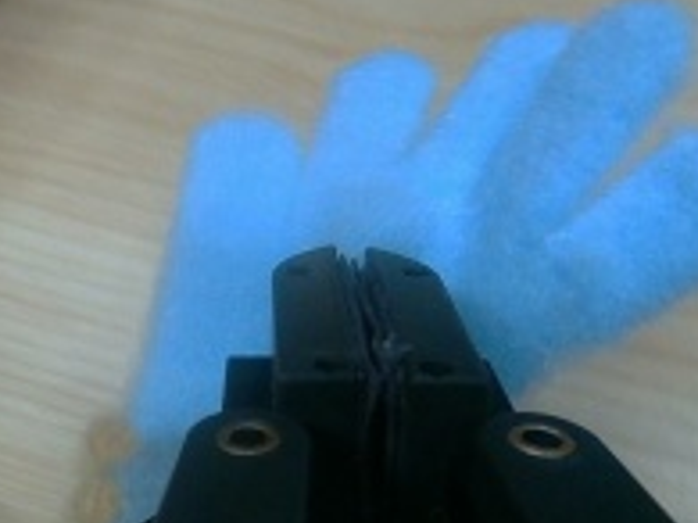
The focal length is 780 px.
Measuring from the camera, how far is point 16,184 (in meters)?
0.226

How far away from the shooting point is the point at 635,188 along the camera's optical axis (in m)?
0.219

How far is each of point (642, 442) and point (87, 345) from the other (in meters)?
0.133

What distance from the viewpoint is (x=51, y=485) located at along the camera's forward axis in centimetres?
17.2

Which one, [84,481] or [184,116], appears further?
[184,116]

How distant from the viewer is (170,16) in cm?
27.1

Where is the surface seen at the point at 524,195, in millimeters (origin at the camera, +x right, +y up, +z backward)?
(46, 18, -215)

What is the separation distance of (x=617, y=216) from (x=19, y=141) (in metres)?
0.177

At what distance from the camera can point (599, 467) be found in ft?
0.229

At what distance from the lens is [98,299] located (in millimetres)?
201

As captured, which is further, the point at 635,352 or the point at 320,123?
the point at 320,123

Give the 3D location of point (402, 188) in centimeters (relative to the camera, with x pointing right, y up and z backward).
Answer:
(1.4, 2.0, -22.0)

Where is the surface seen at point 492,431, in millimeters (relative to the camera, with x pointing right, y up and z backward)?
(13, -16, -75)

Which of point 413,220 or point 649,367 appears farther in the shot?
point 413,220

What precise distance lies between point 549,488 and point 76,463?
0.451ft

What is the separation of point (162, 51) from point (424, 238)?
11.7cm

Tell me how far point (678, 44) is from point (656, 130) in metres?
0.039

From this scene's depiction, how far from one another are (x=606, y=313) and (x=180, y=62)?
0.154 meters

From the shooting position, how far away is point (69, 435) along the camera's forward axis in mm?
179

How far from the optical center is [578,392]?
0.601 ft

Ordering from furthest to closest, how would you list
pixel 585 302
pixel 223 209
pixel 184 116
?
pixel 184 116, pixel 223 209, pixel 585 302

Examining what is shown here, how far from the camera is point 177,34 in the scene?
26.5 centimetres

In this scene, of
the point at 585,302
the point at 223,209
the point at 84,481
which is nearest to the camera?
the point at 84,481
